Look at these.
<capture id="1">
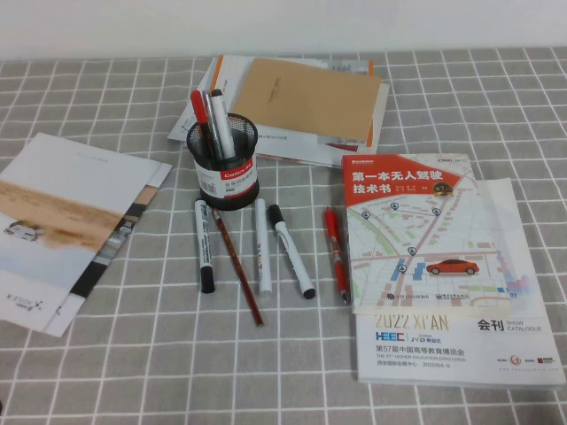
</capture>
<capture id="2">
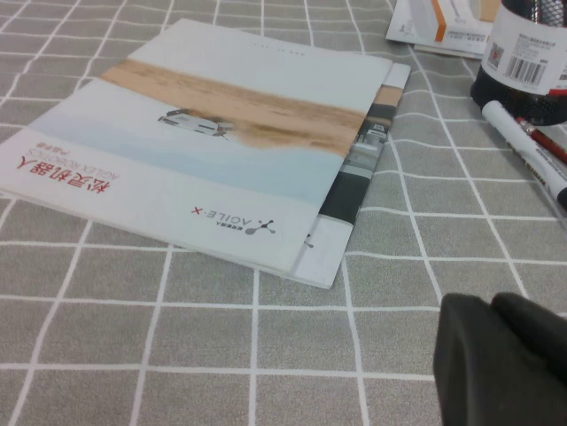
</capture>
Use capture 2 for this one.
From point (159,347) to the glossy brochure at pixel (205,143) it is 16.7 cm.
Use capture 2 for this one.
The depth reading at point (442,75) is 47.8 cm.
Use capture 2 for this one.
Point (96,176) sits 34.1 cm from the camera.
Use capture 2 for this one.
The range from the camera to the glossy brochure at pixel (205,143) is 37.4 cm.
